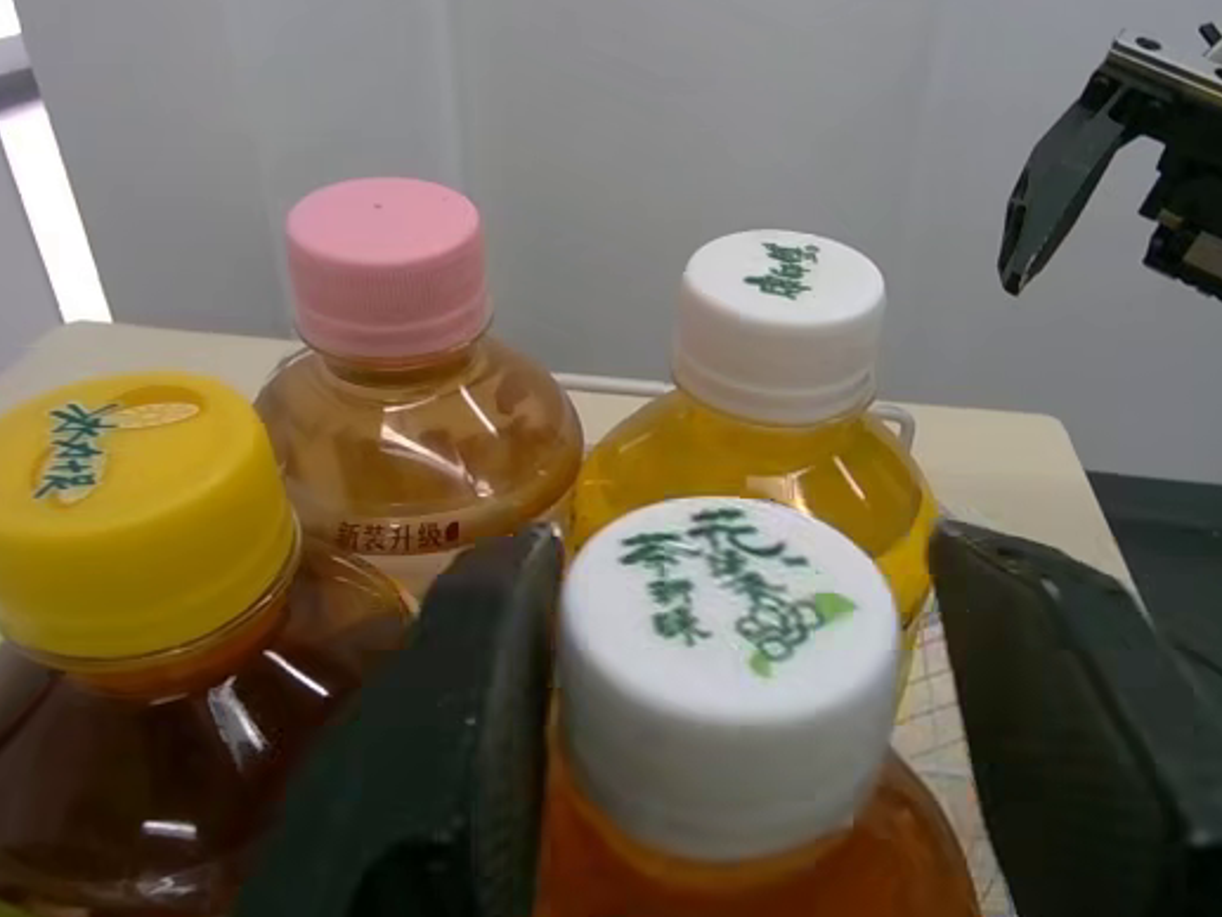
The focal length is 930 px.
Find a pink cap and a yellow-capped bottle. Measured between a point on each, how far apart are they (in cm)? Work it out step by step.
Pink cap: pixel (388, 249), depth ≈ 13.4 cm
Yellow-capped bottle: pixel (114, 755), depth ≈ 10.5 cm
Offset in the image plane ≈ 6.8 cm
Depth offset = 13.4 − 10.5 = 2.9 cm
Straight-line distance = √(offset in the image plane² + depth offset²) = √(6.8² + 2.9²) = 7.4 cm
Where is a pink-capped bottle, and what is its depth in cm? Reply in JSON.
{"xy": [424, 443], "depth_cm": 15.0}
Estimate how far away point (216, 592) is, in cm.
10.0
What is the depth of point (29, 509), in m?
0.090
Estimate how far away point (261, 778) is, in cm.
11.0
